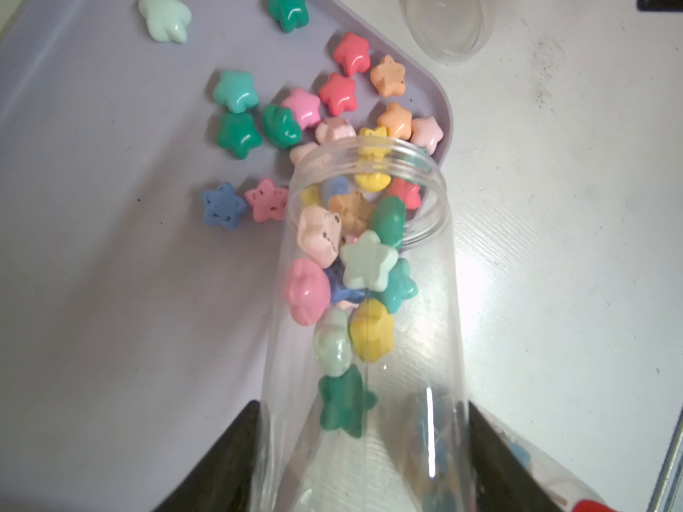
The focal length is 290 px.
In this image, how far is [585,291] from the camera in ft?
0.75

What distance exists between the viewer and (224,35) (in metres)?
0.17

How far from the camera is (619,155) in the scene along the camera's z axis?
0.24 metres

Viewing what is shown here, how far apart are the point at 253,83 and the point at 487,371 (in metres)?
0.24

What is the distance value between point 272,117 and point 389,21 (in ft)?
0.36

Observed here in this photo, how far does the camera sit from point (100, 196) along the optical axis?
0.522ft

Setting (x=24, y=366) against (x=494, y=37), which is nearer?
(x=24, y=366)

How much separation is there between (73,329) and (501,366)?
0.27 m

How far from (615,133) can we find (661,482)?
0.31m

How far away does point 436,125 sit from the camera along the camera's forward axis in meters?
0.18

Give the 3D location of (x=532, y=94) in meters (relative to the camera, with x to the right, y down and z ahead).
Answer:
(0.153, -0.121, 0.217)

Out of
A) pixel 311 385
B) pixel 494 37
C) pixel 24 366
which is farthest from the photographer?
pixel 494 37

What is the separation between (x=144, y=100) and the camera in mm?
163

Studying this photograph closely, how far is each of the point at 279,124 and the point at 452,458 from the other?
16.2cm

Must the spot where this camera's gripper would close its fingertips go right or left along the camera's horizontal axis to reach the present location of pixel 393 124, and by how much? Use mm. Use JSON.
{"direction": "right", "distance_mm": 26}

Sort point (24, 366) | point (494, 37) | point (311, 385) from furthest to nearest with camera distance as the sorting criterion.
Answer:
point (494, 37)
point (24, 366)
point (311, 385)

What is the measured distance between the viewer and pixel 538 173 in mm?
219

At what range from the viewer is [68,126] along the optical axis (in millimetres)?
156

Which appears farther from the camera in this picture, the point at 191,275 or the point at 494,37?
the point at 494,37

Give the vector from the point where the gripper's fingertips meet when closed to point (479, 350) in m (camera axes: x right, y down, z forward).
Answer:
(0.097, 0.016, 0.113)

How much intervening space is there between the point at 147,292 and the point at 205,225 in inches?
1.76

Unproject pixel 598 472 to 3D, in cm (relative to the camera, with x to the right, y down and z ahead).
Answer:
(22.3, 17.6, 23.2)

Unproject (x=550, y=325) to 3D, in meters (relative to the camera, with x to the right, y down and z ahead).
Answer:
(0.170, 0.053, 0.221)

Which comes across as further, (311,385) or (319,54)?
(319,54)

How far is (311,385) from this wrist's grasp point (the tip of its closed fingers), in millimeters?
28

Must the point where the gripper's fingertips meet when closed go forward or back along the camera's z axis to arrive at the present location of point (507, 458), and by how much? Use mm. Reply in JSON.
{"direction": "back", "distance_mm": 28}

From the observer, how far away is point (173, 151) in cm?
16.5
